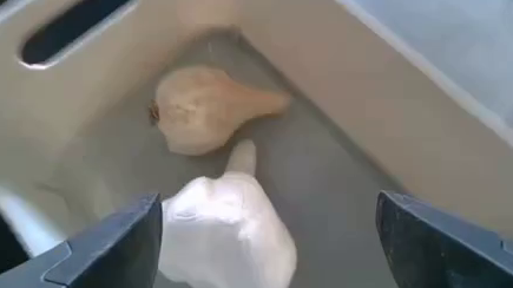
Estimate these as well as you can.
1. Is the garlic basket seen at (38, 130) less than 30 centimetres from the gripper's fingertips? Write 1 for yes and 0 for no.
1
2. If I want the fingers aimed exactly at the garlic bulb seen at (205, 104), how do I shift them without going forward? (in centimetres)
2.7 centimetres to the left; 1.1 centimetres up
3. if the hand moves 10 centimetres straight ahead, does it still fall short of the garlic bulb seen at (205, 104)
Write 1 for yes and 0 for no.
0
